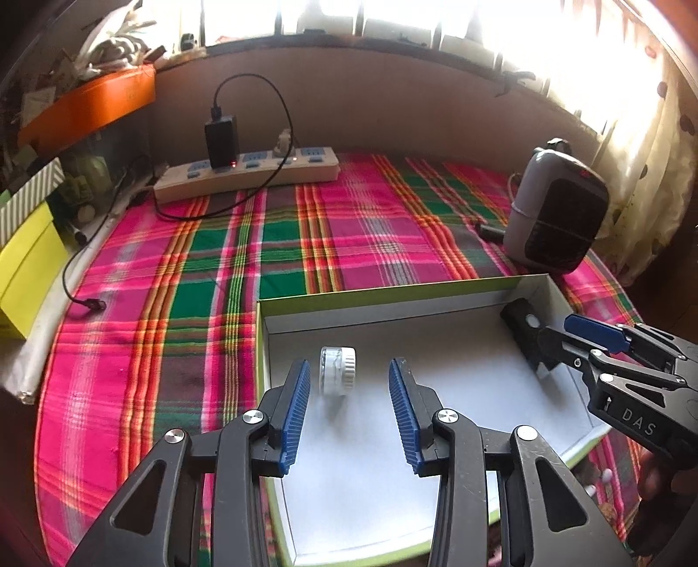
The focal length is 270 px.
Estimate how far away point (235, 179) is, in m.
0.291
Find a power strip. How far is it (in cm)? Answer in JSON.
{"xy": [309, 164], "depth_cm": 30.7}
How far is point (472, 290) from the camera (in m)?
0.183
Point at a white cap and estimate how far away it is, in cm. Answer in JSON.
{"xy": [338, 361], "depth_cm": 13.6}
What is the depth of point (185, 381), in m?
0.145
